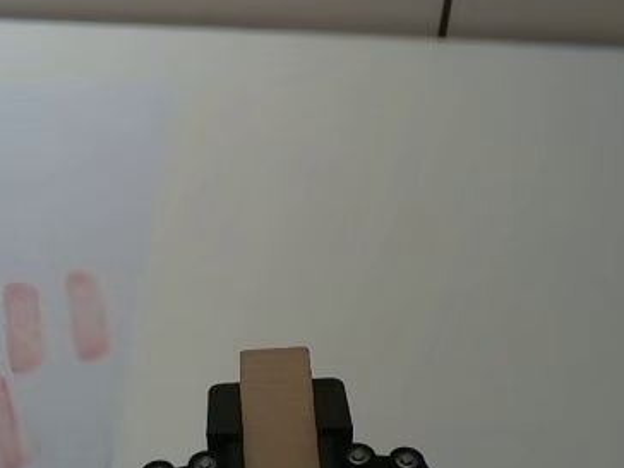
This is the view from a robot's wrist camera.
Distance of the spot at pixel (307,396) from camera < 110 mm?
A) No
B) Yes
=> A)
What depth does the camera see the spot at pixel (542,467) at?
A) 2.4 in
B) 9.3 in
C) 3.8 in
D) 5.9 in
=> B)
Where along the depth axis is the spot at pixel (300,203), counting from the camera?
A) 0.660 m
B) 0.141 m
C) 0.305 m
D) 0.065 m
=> C)
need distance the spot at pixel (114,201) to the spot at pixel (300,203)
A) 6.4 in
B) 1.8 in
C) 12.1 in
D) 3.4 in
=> D)
